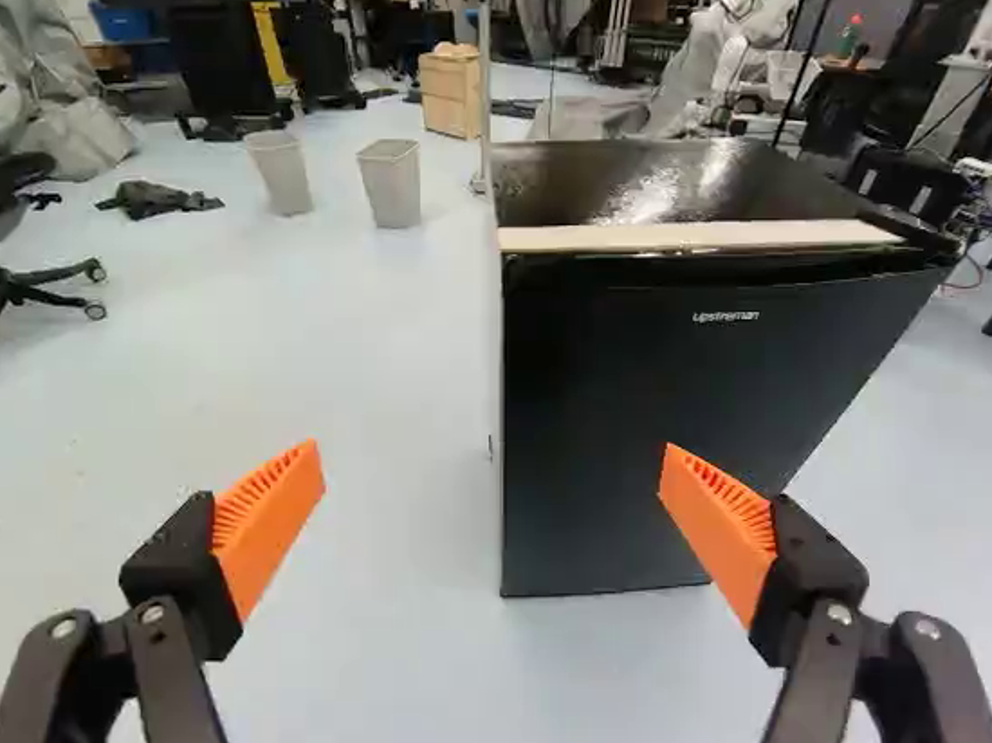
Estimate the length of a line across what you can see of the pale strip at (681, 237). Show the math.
Real size ~ 42.5 cm
Endpoints: (498, 242), (891, 232)
Size in pixels = sqrt((891 - 498)**2 + (242 - 232)**2) = 393 px
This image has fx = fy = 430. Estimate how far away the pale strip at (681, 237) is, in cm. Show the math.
Depth = focal length * real size / size in pixels = 430 * 42.5 / 393 = 46.5 cm
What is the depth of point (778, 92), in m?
2.117
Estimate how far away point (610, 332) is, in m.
0.452
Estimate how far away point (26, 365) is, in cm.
147.7
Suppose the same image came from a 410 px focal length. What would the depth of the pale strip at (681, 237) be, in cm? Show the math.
Depth = focal length * real size / size in pixels = 410 * 42.5 / 393 = 44.3 cm
